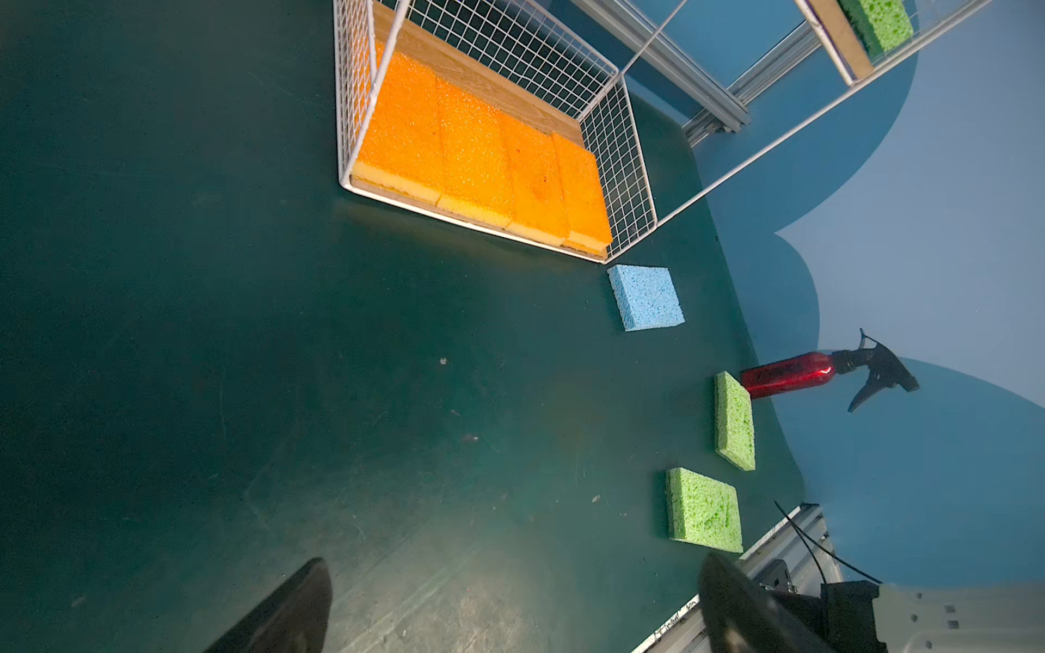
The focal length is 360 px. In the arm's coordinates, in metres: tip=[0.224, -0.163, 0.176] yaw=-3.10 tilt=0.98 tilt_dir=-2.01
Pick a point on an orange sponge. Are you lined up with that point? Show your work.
Orange sponge: at (477, 193)
Going straight down, the gripper lands at: (351, 542)
Gap right in the picture ≈ 0.055 m
Gap up in the picture ≈ 0.250 m
Picture right, in the arm's axes = (cos(yaw), sin(yaw)) = (cos(-3.10), sin(-3.10)) = (-0.999, -0.042)
Picture up, in the arm's axes = (-sin(yaw), cos(yaw)) = (0.042, -0.999)
Move = gap right · picture right + gap up · picture up = 0.055 · (-0.999, -0.042) + 0.250 · (0.042, -0.999) = (-0.044, -0.252) m
Target = tip + move = (0.224, -0.163) + (-0.044, -0.252) = (0.180, -0.415) m
Distance to move = √((-0.044)² + (-0.252)²) = 0.256 m
Lined up (within 0.02 m)? 0.256 ≥ 0.02, so no
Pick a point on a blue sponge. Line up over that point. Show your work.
Blue sponge: at (644, 289)
Going straight down, the gripper lands at: (351, 542)
Gap right in the picture ≈ 0.310 m
Gap up in the picture ≈ 0.259 m
Picture right, in the arm's axes = (cos(yaw), sin(yaw)) = (cos(-3.10), sin(-3.10)) = (-0.999, -0.042)
Picture up, in the arm's axes = (-sin(yaw), cos(yaw)) = (0.042, -0.999)
Move = gap right · picture right + gap up · picture up = 0.310 · (-0.999, -0.042) + 0.259 · (0.042, -0.999) = (-0.299, -0.272) m
Target = tip + move = (0.224, -0.163) + (-0.299, -0.272) = (-0.075, -0.435) m
Distance to move = √((-0.299)² + (-0.272)²) = 0.404 m
Lined up to begin with (within 0.02 m)? 0.404 ≥ 0.02, so no
